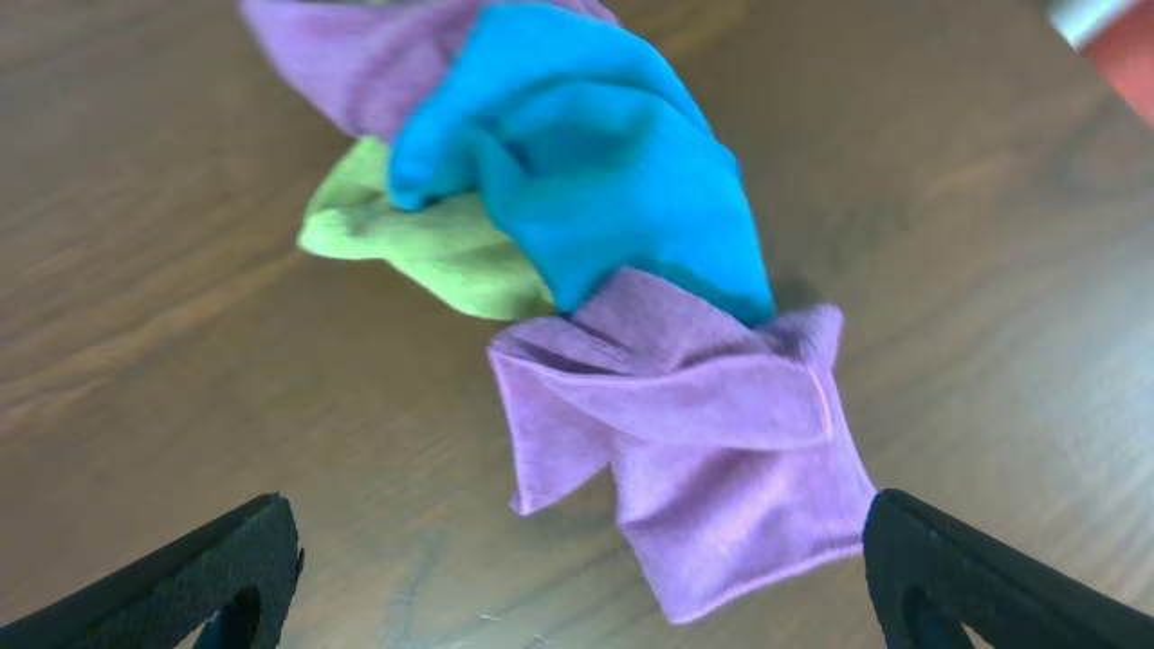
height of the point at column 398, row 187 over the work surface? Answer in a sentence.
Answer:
Its height is 38 mm.
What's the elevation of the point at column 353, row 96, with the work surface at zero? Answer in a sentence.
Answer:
Its height is 43 mm.
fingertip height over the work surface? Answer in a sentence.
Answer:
The drop is 244 mm.
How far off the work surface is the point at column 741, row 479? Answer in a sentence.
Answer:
It's 19 mm up.
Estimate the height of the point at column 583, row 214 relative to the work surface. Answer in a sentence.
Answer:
It's 84 mm up.
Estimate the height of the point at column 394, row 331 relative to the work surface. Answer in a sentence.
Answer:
It's 0 mm up.
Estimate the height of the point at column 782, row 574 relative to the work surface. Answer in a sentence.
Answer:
It's 17 mm up.
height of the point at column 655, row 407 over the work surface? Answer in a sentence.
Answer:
Its height is 69 mm.
